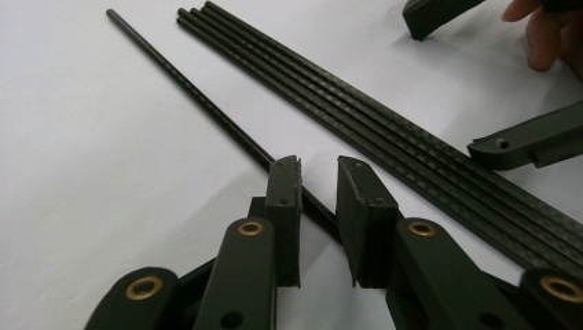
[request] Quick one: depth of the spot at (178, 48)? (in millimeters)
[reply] 144 mm
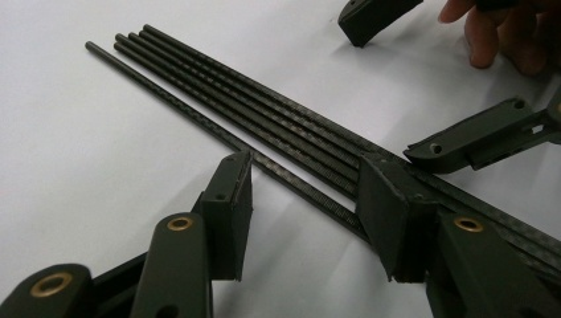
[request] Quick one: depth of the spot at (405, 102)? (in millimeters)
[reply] 146 mm
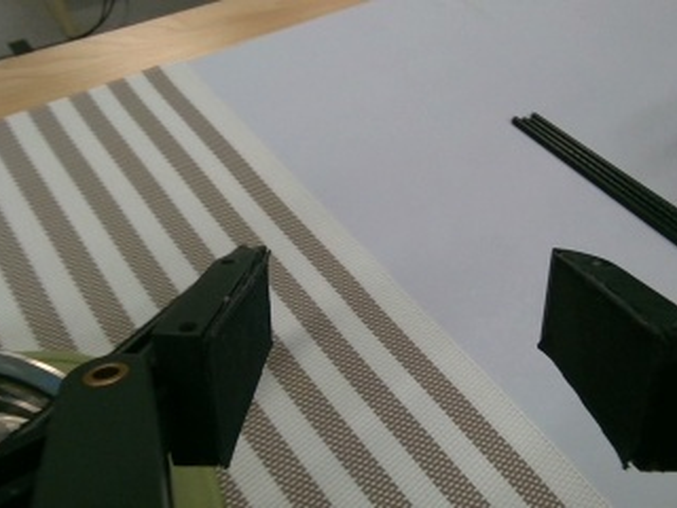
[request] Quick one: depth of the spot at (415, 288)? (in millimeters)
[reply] 219 mm
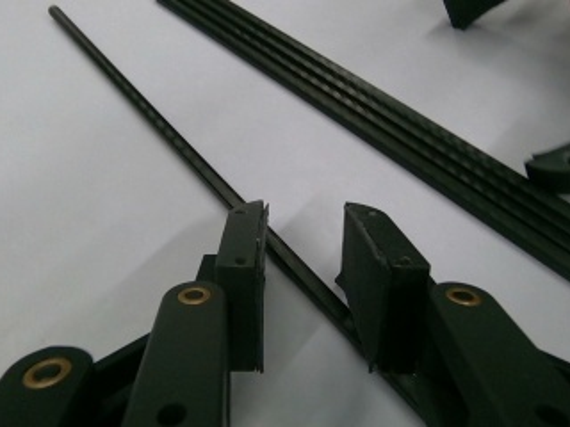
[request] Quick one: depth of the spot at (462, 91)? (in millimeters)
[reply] 155 mm
